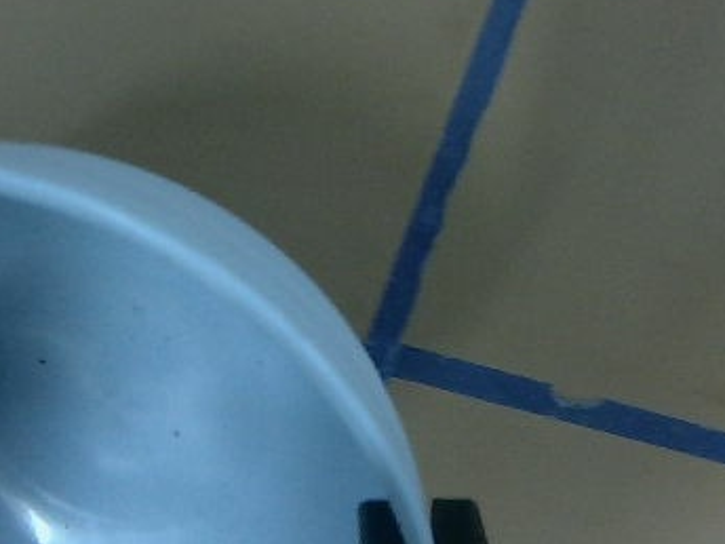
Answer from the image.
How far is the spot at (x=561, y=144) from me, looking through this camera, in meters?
0.270 meters.
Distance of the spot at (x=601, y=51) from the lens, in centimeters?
26.6 centimeters.
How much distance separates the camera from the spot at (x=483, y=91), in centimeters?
26.2 centimeters.
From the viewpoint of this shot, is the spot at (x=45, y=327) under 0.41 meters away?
Yep.
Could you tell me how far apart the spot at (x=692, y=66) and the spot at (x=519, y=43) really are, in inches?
2.0 inches.
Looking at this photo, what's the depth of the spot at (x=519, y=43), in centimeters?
26.1 centimeters.
